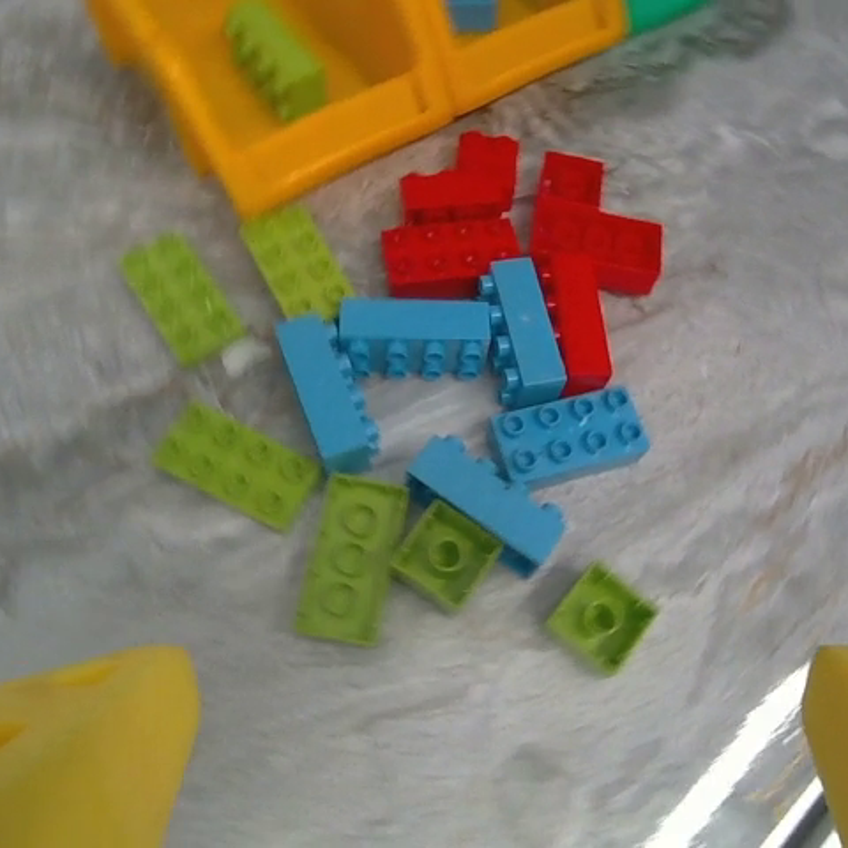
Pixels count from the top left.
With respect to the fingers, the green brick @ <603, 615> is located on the right.
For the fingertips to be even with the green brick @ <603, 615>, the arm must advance 0.143 m.
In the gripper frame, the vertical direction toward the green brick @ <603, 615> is down.
